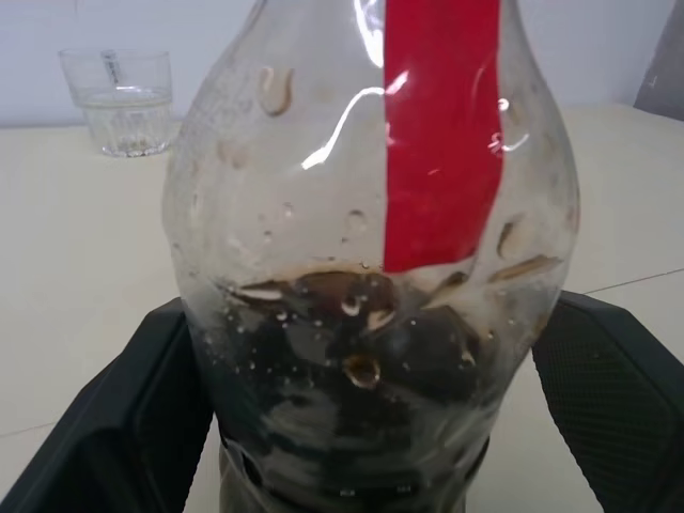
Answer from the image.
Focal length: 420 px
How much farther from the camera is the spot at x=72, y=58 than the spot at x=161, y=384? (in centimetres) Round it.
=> 26 cm.
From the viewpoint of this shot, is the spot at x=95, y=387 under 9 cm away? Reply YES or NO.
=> YES.
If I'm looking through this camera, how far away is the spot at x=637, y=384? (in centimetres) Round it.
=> 6 cm.
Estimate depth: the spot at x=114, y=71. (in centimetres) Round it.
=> 34 cm.
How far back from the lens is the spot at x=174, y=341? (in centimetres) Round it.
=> 7 cm.
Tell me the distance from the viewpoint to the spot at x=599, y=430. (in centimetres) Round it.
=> 7 cm.
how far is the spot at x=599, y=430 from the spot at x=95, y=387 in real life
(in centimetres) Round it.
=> 8 cm.
